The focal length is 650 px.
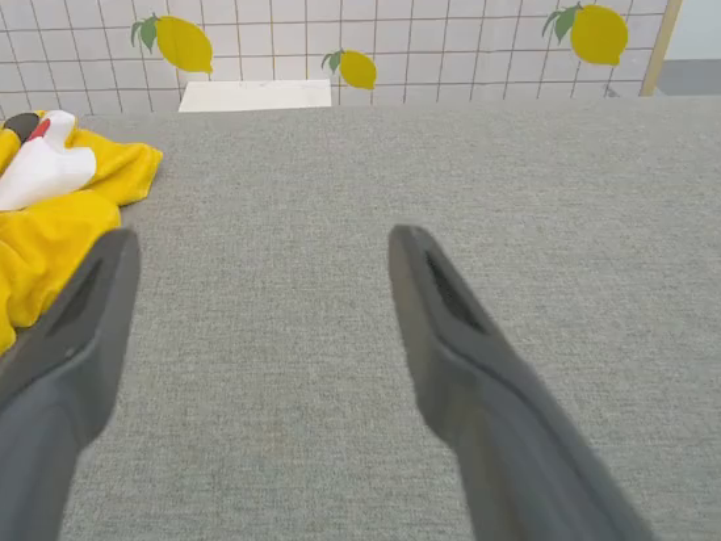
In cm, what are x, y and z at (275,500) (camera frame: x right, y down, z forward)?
(-3.1, 8.1, 23.5)

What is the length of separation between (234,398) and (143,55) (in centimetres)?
78.5

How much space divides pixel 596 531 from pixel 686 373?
0.765ft

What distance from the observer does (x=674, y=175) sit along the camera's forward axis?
38.8 centimetres

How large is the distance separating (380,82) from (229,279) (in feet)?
2.359

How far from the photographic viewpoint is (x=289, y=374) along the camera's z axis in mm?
273

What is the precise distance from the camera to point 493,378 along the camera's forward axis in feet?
0.306

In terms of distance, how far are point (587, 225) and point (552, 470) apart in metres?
0.289

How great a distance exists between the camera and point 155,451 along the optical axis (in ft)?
0.805

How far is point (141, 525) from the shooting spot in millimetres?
226

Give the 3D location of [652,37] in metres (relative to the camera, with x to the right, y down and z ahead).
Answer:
(0.399, -0.326, 0.952)

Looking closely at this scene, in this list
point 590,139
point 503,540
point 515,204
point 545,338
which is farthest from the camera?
point 590,139

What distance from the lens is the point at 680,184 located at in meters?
0.381

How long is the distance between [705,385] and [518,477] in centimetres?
22.9

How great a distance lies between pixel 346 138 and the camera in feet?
1.383

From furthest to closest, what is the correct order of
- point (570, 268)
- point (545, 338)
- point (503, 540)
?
point (570, 268), point (545, 338), point (503, 540)

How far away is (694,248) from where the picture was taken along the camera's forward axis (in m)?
0.339

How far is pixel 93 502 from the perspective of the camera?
23.0cm

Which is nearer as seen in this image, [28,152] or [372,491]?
[372,491]

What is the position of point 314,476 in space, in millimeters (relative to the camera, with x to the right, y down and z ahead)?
(-18, 74, 242)

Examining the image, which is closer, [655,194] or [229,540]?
[229,540]

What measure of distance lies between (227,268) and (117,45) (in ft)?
2.364
